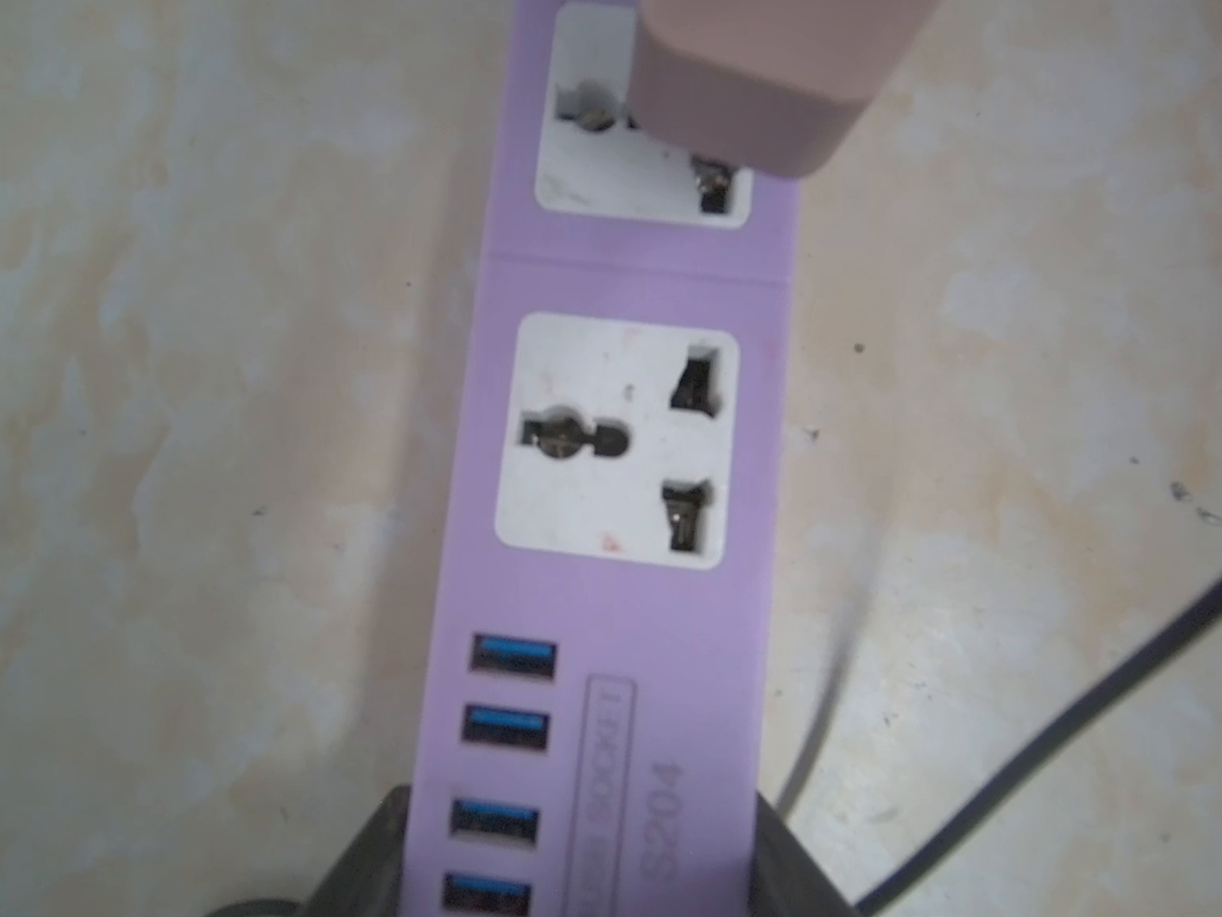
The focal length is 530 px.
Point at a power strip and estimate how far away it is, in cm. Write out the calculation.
Location: (610, 604)
Edge pixels: (453, 465), (777, 496)
Apparent size = √((777 - 453)² + (496 - 465)²) = 325 px
Real size ≈ 4.4 cm
Distance = focal length · real size / apparent size = 530 · 4.4 / 325 = 7.2 cm
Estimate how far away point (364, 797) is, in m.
0.10
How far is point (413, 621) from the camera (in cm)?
9.9
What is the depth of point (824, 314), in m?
0.10
